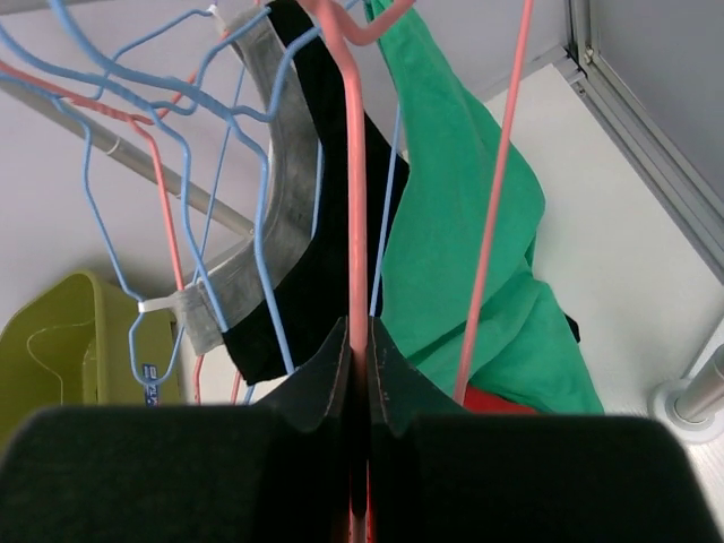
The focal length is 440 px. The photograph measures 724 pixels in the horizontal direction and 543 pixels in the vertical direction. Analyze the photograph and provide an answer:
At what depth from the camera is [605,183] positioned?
20.73 inches

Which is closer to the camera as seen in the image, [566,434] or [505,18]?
[566,434]

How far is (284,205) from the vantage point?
1.226ft

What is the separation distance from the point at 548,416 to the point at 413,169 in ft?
1.05

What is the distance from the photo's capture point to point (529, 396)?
45.6 centimetres

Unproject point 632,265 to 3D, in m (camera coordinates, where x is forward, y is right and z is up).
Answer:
(0.486, 0.299, 0.013)

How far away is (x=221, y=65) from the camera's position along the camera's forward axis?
0.51 m

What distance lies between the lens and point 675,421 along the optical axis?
0.40 m

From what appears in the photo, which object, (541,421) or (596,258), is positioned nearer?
(541,421)

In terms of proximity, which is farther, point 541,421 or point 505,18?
point 505,18

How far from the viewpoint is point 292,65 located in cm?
36.2

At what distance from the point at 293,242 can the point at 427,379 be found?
0.30 meters

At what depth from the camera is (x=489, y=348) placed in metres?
0.41

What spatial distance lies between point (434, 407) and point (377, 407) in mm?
10

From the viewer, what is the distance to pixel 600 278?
0.50m

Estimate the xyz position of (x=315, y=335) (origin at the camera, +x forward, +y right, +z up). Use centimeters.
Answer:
(31.8, -3.5, -4.2)

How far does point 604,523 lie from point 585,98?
0.68m
